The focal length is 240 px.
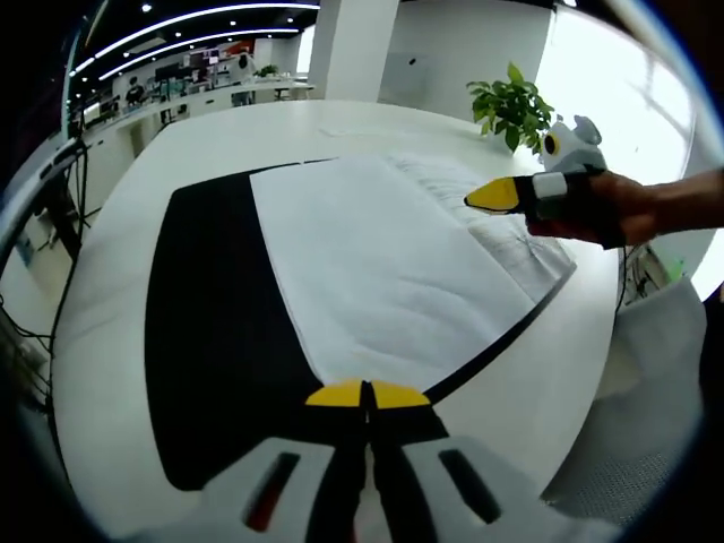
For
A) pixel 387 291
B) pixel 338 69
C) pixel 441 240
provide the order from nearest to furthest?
pixel 387 291 < pixel 441 240 < pixel 338 69

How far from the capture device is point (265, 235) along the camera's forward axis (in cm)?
19.1

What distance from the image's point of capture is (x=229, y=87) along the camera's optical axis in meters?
1.691

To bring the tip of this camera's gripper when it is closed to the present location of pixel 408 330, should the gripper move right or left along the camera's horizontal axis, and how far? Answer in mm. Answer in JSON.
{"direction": "right", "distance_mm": 25}

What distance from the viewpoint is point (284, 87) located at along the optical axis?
163.4 centimetres

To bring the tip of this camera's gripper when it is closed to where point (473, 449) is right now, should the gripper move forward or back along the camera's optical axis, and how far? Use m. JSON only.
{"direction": "back", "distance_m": 0.064}

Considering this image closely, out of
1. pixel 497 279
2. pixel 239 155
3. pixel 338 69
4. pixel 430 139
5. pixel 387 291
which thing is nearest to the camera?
pixel 387 291

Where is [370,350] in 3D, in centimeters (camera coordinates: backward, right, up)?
(-13.6, 0.3, -4.7)

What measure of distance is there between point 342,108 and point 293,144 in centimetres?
49.2

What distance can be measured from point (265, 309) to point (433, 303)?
0.382 feet

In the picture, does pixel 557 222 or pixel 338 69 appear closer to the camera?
pixel 557 222

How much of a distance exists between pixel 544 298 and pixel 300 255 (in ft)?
0.783

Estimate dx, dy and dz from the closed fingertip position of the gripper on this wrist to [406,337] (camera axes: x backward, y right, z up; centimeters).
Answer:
(-3.0, 2.3, 1.7)

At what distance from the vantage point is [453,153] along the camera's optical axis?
1.566 feet

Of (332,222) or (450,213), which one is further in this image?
(450,213)

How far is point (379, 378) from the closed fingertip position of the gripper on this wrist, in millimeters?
11

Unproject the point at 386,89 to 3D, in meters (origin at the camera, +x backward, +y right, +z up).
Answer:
(-2.763, 0.320, 2.680)

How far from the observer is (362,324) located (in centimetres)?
14.8

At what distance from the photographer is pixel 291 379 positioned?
11.8cm

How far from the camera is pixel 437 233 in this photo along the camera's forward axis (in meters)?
0.222

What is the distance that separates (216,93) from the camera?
1393 mm

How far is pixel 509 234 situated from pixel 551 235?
0.060 m

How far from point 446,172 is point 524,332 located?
0.276 m

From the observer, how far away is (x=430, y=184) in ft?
0.958

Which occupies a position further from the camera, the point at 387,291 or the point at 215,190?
the point at 215,190

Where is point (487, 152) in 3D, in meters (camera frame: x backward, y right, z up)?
(-0.612, 0.386, 0.377)

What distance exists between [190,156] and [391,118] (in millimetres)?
625
